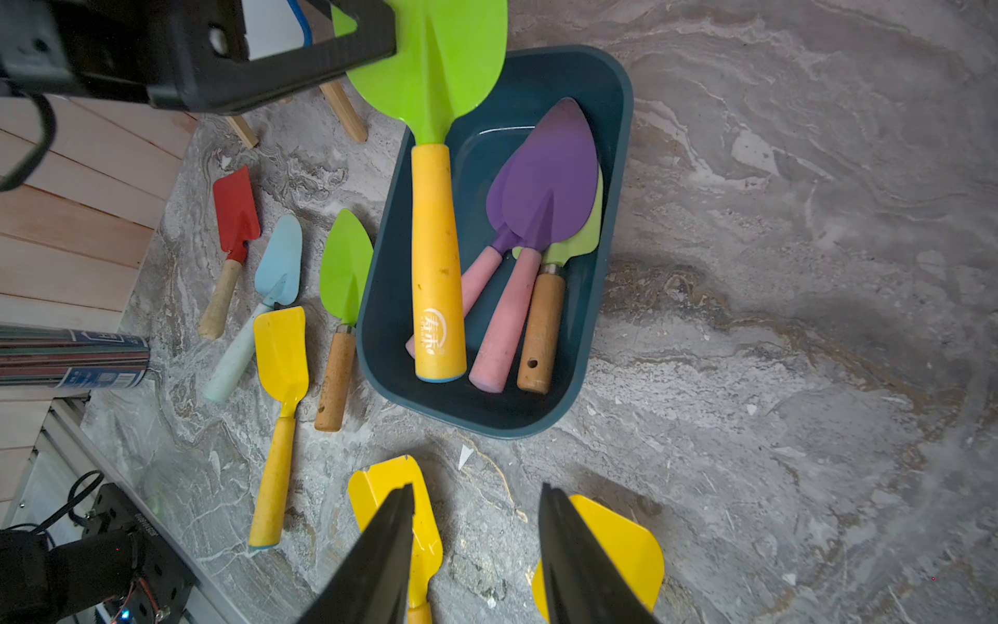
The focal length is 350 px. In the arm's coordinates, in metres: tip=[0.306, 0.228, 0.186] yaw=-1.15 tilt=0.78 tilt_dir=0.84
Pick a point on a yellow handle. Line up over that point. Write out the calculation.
Yellow handle: at (438, 313)
Spot straight below the gripper: (571, 440)
Offset right in the picture ≈ -0.036 m
Offset up in the picture ≈ 0.061 m
Picture right, in the arm's axes = (cos(yaw), sin(yaw)) = (cos(-1.15), sin(-1.15)) = (0.408, -0.913)
Picture up, in the arm's axes = (-sin(yaw), cos(yaw)) = (0.913, 0.408)
Move = offset right * picture right + offset up * picture up = -0.036 * (0.408, -0.913) + 0.061 * (0.913, 0.408) = (0.041, 0.058) m
Target = tip + move = (0.306, 0.228) + (0.041, 0.058) = (0.347, 0.286) m
Distance to move = sqrt(0.041^2 + 0.058^2) = 0.071 m
Lined up before the move (within 0.02 m)? 0.071 >= 0.02, so no
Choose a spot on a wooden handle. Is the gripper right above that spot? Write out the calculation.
Wooden handle: at (344, 341)
Spot straight below the gripper: (571, 440)
Offset right in the picture ≈ -0.196 m
Offset up in the picture ≈ 0.074 m
Picture right, in the arm's axes = (cos(yaw), sin(yaw)) = (cos(-1.15), sin(-1.15)) = (0.408, -0.913)
Picture up, in the arm's axes = (-sin(yaw), cos(yaw)) = (0.913, 0.408)
Move = offset right * picture right + offset up * picture up = -0.196 * (0.408, -0.913) + 0.074 * (0.913, 0.408) = (-0.012, 0.209) m
Target = tip + move = (0.306, 0.228) + (-0.012, 0.209) = (0.294, 0.437) m
Distance to move = sqrt((-0.012)^2 + 0.209^2) = 0.209 m
Lined up (within 0.02 m)? 0.209 >= 0.02, so no
